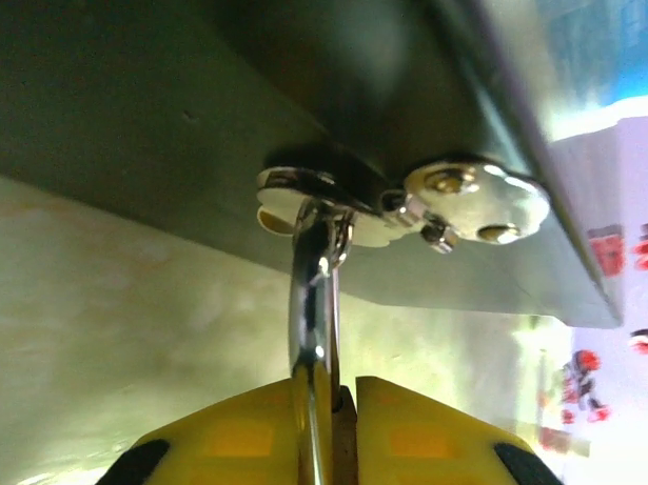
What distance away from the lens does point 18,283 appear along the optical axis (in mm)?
83

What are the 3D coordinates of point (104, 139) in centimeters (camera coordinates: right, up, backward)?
(-3.4, 1.6, -6.3)

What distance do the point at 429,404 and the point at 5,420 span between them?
84 mm

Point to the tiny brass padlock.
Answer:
[311, 297]

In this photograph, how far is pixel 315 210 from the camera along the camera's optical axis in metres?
0.070

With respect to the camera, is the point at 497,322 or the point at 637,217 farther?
the point at 637,217

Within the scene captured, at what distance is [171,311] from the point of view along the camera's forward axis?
110 millimetres

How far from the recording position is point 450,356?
0.849ft

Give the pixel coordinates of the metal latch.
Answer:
[471, 197]

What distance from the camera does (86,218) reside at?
0.306 ft

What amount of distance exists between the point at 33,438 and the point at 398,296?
12.2 cm

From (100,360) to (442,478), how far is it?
0.260ft

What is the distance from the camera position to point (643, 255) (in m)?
0.620

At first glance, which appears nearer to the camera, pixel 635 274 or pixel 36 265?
pixel 36 265

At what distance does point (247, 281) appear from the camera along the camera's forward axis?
13.0 centimetres

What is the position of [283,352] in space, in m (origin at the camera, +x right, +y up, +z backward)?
(-0.014, -0.038, -0.144)

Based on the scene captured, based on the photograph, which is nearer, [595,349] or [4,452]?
[4,452]

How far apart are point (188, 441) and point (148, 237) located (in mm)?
58

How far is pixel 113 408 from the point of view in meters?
0.098
